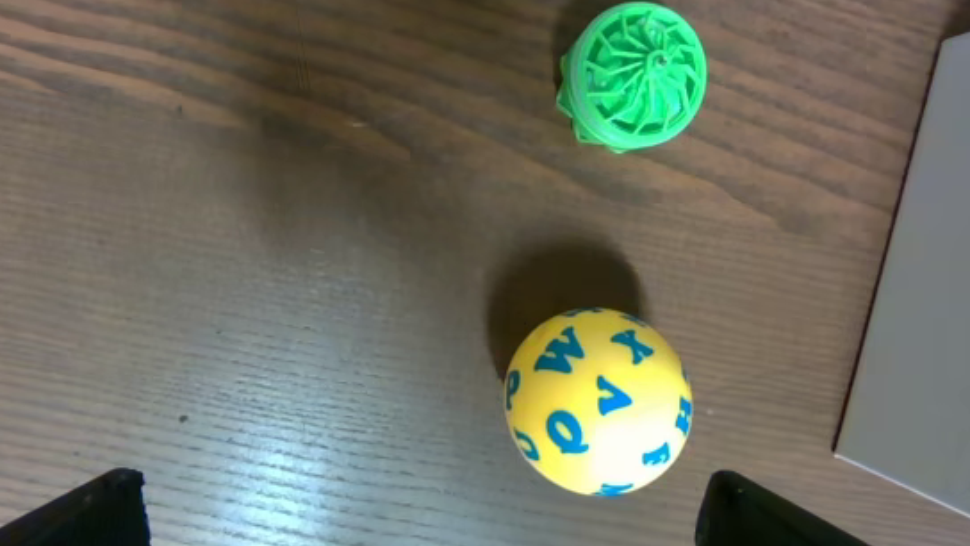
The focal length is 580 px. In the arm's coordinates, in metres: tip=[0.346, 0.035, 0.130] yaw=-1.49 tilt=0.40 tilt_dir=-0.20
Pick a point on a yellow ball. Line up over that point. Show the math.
Yellow ball: at (598, 391)
Going straight down, the gripper lands at: (371, 356)
Error right in the picture ~ 0.068 m
Error up in the picture ~ -0.001 m
Picture right, in the arm's axes = (cos(yaw), sin(yaw)) = (cos(-1.49), sin(-1.49)) = (0.081, -0.997)
Picture up, in the arm's axes = (-sin(yaw), cos(yaw)) = (0.997, 0.081)
Move = error right * picture right + error up * picture up = 0.068 * (0.081, -0.997) + (-0.001) * (0.997, 0.081) = (0.005, -0.068) m
Target = tip + move = (0.346, 0.035) + (0.005, -0.068) = (0.351, -0.033) m
Distance to move = sqrt(0.005**2 + (-0.068)**2) = 0.068 m
Lined up before moving (within 0.02 m)? 0.068 >= 0.02, so no
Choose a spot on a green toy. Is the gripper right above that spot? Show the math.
Green toy: at (633, 65)
Going straight down, the gripper lands at: (371, 356)
Error right in the picture ~ 0.091 m
Error up in the picture ~ 0.110 m
Picture right, in the arm's axes = (cos(yaw), sin(yaw)) = (cos(-1.49), sin(-1.49)) = (0.081, -0.997)
Picture up, in the arm's axes = (-sin(yaw), cos(yaw)) = (0.997, 0.081)
Move = error right * picture right + error up * picture up = 0.091 * (0.081, -0.997) + 0.110 * (0.997, 0.081) = (0.117, -0.082) m
Target = tip + move = (0.346, 0.035) + (0.117, -0.082) = (0.463, -0.047) m
Distance to move = sqrt(0.117**2 + (-0.082)**2) = 0.143 m
Lined up (within 0.02 m)? 0.143 >= 0.02, so no
